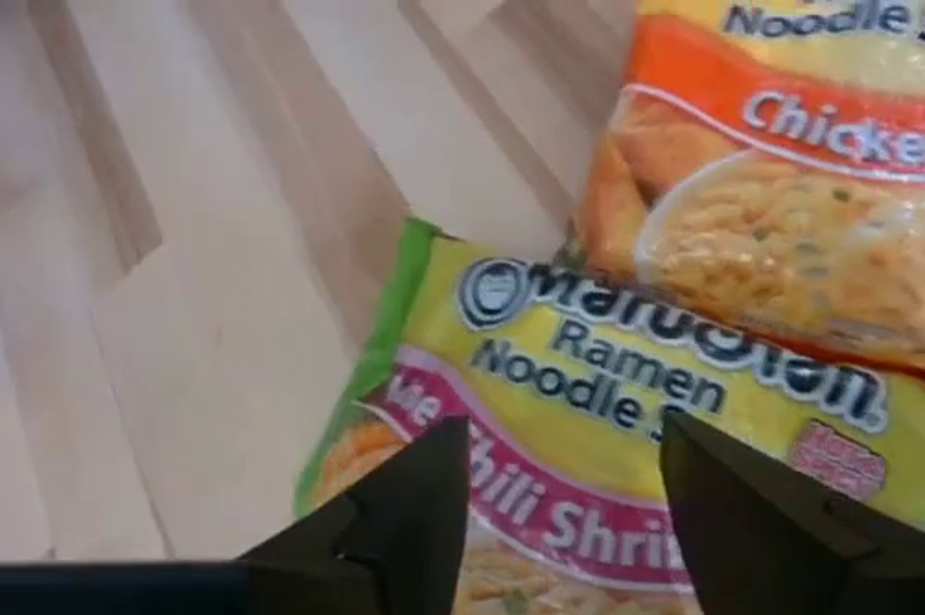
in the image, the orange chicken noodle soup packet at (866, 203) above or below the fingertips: above
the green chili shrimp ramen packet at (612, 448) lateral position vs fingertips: 9mm to the right
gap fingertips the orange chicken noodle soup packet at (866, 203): 79mm
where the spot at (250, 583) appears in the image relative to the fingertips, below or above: below
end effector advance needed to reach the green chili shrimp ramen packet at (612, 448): 10mm
